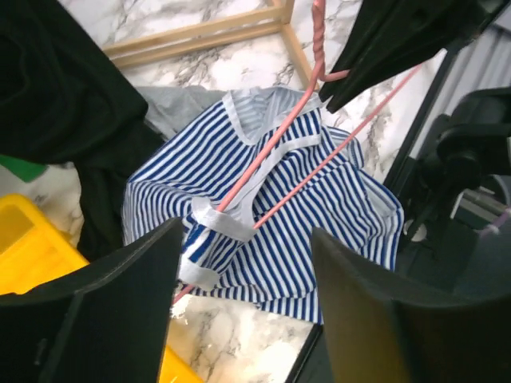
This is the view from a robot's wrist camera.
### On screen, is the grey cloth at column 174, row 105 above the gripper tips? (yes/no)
Yes.

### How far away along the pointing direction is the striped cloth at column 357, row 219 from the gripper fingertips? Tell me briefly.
Around 14.1 cm forward.

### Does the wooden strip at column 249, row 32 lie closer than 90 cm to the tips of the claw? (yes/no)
Yes

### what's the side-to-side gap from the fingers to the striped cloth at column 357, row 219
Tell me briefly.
Just about 12.8 cm right.

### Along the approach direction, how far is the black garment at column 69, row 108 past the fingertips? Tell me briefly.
The black garment at column 69, row 108: 17.5 cm.

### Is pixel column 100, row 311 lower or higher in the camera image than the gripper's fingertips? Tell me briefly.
Pixel column 100, row 311 is lower in the camera image.

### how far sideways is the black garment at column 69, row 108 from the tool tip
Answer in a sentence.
It's 17.5 cm left.

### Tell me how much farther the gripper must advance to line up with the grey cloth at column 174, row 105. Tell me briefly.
The grey cloth at column 174, row 105: 26.9 cm.

